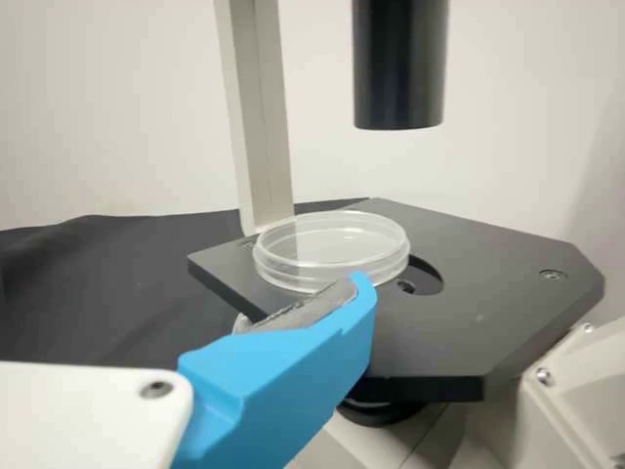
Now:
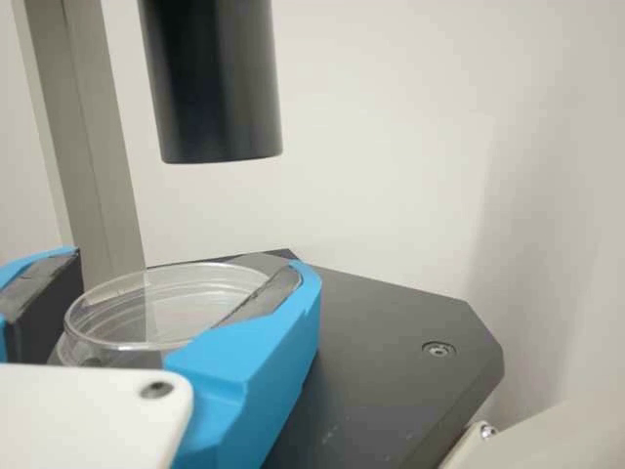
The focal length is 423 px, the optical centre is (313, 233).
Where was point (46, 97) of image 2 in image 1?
[240, 114]
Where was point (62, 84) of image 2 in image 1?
[251, 105]
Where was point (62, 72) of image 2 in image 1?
[252, 97]
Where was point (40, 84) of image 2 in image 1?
[238, 105]
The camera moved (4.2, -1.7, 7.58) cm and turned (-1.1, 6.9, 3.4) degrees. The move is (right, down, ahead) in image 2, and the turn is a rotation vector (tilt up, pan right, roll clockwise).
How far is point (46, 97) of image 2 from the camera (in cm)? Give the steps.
Match in image 1: (240, 114)
Lens distortion: small
With the camera's turn undone = (240, 114) rotated by (1.1, -6.9, -3.4) degrees = (178, 108)
Disparity in x = 178 − 46 = 132 px
Pixels from centre = 178 − 313 = -135 px
Depth = (focal length × move right − pixels from centre × move ahead) ÷ disparity = (423 × 4.2 − (-135) × 7.58) ÷ 132 = (1776.6 − (-1023.3)) ÷ 132 = 2799.9 ÷ 132 = 21.2 cm
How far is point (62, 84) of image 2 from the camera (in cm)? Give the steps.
Match in image 1: (251, 105)
Lens distortion: small
With the camera's turn undone = (251, 105) rotated by (1.1, -6.9, -3.4) degrees = (189, 98)
Disparity in x = 189 − 62 = 127 px
Pixels from centre = 189 − 313 = -124 px
Depth = (focal length × move right − pixels from centre × move ahead) ÷ disparity = (423 × 4.2 − (-124) × 7.58) ÷ 127 = (1776.6 − (-939.92)) ÷ 127 = 2716.52 ÷ 127 = 21.4 cm
